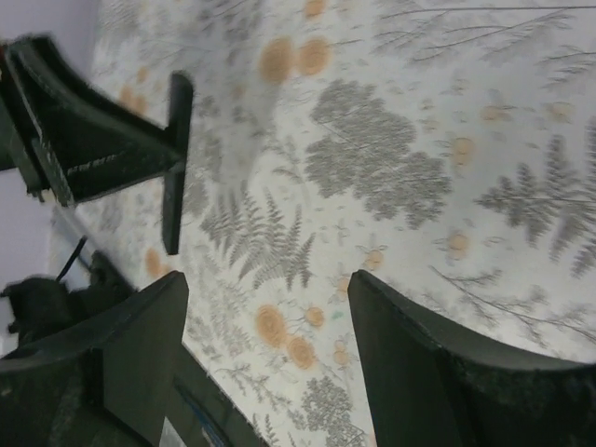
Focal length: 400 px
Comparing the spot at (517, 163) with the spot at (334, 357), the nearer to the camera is the spot at (517, 163).
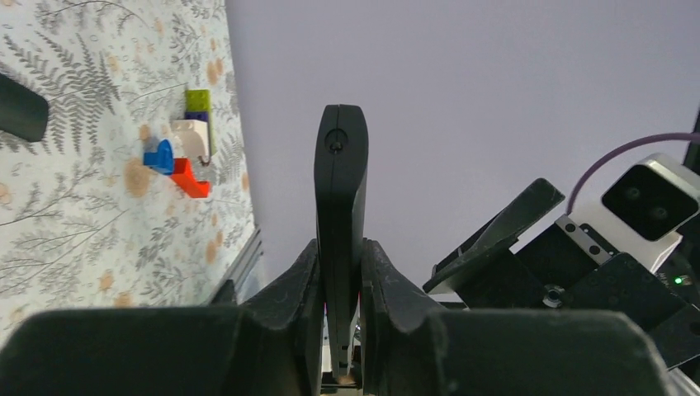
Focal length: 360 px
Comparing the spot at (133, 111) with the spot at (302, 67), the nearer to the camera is the spot at (133, 111).
